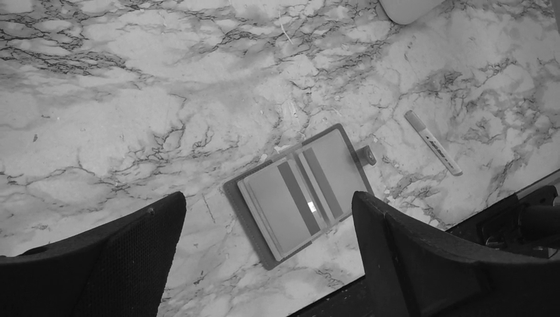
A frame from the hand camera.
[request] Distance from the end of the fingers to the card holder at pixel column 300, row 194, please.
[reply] 164 millimeters
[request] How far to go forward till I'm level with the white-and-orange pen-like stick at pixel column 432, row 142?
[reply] 187 millimeters
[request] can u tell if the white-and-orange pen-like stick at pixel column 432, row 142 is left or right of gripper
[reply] right
